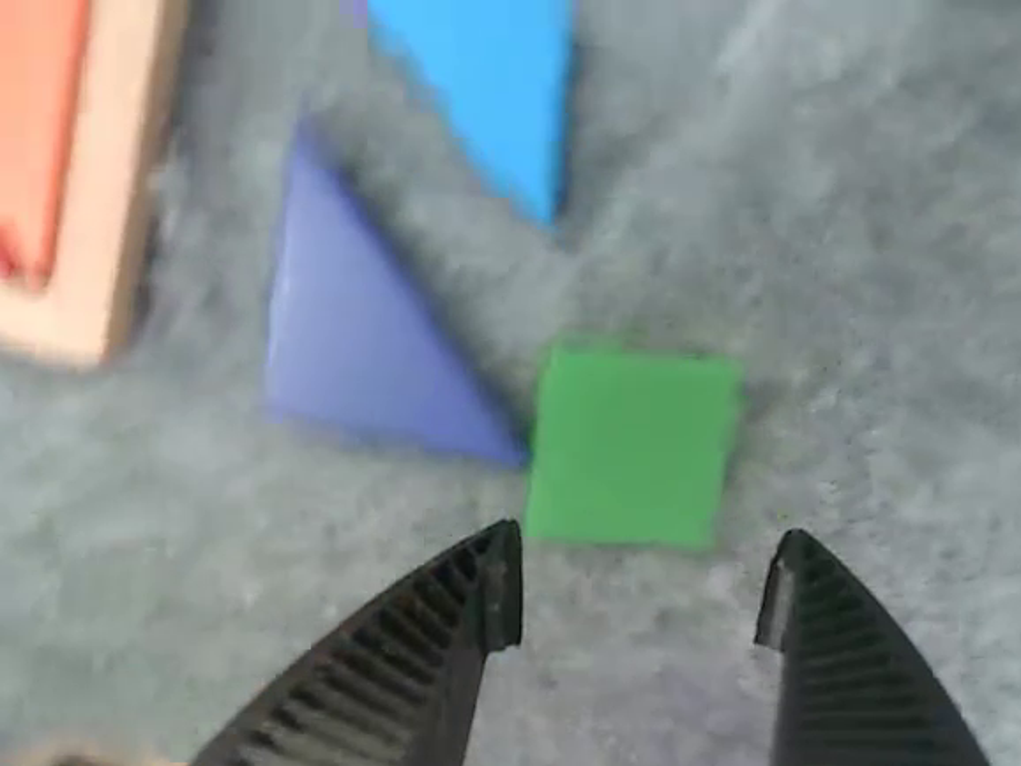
Prompt: Suppose someone mistakenly exchanged the positions of the green square and the purple triangle at (364,336). Would the green square end up on the right or left of the purple triangle at (364,336) from this camera's view?
Response: left

Prompt: Compared with the green square, does the blue triangle at (484,89) have more room between it and the photo's bottom edge?
Response: yes

Prompt: Suppose the wrist-camera picture is spun 180 degrees. Of the green square or the blue triangle at (484,89), which ends up closer to the image's bottom?
Response: the blue triangle

Prompt: Suppose the camera were aimed squarely at the purple triangle at (364,336). Which way, right or left, should it pan to center the green square?
Response: right

